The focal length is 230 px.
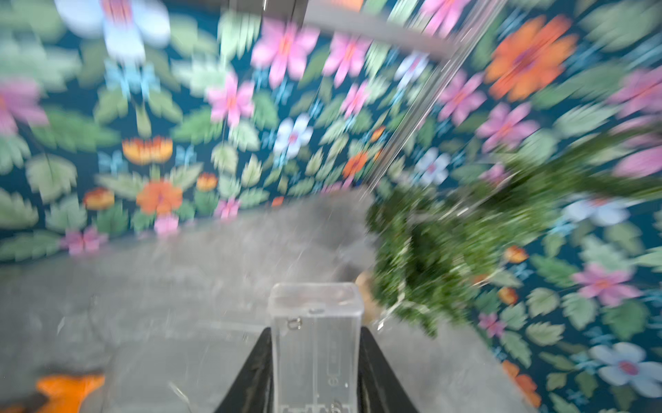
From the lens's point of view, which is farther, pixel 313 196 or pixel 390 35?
pixel 313 196

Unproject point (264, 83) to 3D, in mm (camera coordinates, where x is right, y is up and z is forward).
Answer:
(-89, 190, 376)

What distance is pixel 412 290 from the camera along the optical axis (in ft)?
0.975

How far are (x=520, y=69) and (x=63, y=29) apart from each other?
693 millimetres

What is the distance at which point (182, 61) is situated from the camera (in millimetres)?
301

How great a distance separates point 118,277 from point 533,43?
0.847m

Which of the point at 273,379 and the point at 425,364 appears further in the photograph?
the point at 425,364

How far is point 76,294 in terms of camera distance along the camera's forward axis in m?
0.363

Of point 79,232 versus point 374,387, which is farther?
point 79,232

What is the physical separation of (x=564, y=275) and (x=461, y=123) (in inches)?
14.48

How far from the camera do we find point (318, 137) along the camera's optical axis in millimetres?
531

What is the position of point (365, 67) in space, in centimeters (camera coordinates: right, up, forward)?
(8.9, 25.6, 44.9)

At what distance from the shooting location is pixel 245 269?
48.1cm

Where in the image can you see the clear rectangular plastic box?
(314, 307)

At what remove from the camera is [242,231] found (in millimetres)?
533

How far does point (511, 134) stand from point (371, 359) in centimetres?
59.7

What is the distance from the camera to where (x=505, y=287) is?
22.19 inches

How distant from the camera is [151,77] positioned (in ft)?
0.972
